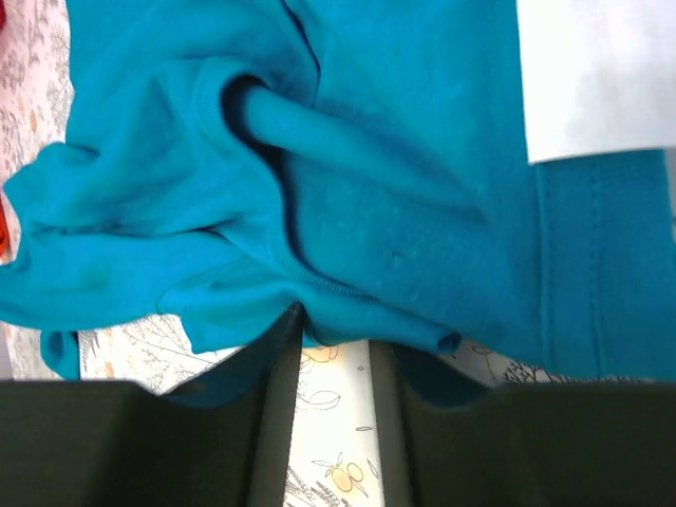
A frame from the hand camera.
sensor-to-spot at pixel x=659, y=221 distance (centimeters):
6.7
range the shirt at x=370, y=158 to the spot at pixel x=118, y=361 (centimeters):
33.0
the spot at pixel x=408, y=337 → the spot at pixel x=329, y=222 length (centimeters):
3.8
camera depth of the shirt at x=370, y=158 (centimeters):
9.8
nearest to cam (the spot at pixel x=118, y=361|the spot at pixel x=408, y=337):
spot at pixel x=408, y=337
